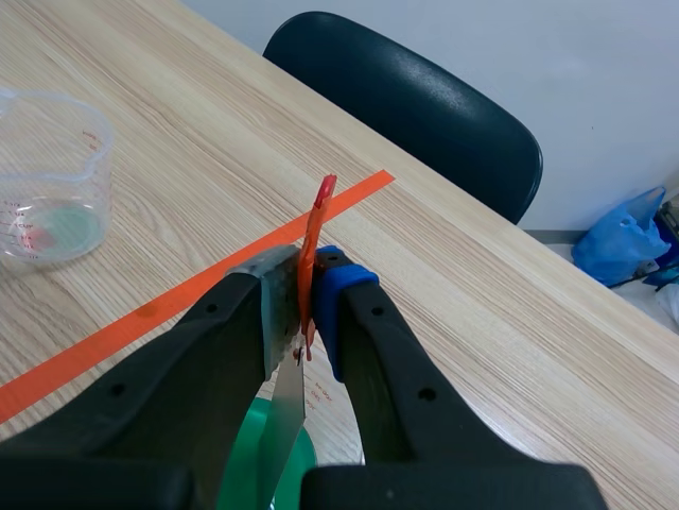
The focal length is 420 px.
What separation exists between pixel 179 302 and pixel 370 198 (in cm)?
22.5

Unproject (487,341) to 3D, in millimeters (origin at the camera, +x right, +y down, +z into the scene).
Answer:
(120, 76, 352)

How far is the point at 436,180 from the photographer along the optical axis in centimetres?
50.1

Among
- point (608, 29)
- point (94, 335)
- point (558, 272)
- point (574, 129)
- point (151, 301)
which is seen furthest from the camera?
point (574, 129)

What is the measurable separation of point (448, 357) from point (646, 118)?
1.397 meters

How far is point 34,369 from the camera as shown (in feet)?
0.780

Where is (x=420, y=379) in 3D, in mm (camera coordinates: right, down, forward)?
(12, 21, 68)

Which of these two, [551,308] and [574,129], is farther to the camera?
[574,129]

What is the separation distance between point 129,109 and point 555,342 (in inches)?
18.75

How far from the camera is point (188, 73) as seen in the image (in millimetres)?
506

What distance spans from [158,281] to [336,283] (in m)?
0.240

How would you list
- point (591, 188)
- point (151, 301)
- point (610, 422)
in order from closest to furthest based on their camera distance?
point (151, 301)
point (610, 422)
point (591, 188)

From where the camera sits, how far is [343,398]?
0.921 feet

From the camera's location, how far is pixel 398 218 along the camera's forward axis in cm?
43.1

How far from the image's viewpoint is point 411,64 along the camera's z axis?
0.556 metres

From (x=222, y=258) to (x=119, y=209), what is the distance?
3.72 inches

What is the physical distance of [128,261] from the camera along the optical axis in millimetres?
305

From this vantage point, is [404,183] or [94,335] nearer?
[94,335]

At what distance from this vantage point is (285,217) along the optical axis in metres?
0.385

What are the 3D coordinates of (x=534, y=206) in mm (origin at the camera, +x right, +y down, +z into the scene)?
(698, -170, 1532)

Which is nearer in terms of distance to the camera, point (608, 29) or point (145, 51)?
point (145, 51)

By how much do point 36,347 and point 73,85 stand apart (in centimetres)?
31.0

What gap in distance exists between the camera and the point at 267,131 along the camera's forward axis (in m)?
0.470
